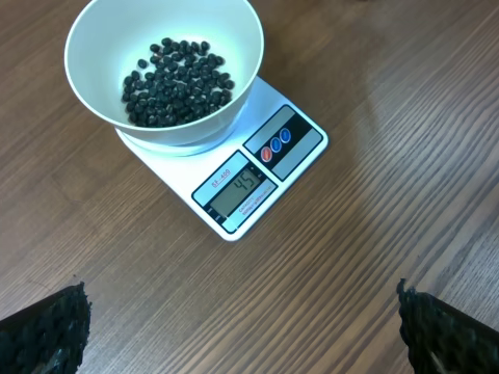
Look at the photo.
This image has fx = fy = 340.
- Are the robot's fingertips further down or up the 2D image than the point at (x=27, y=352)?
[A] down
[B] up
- [B] up
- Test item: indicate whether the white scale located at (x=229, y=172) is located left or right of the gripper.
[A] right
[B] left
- [B] left
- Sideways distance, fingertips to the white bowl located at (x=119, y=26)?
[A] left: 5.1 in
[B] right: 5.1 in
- [A] left: 5.1 in
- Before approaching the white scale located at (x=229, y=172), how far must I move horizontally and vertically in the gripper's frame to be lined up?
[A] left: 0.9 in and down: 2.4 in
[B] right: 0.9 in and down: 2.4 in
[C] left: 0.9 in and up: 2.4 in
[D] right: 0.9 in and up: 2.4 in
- [A] left: 0.9 in and down: 2.4 in
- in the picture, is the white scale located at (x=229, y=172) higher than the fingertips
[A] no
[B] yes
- [B] yes
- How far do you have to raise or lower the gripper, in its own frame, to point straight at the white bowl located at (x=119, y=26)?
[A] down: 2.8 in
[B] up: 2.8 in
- [B] up: 2.8 in
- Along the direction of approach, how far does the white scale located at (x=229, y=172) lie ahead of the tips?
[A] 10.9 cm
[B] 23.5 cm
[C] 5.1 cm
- [B] 23.5 cm
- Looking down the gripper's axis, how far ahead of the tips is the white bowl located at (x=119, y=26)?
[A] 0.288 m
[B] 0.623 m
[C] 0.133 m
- [A] 0.288 m
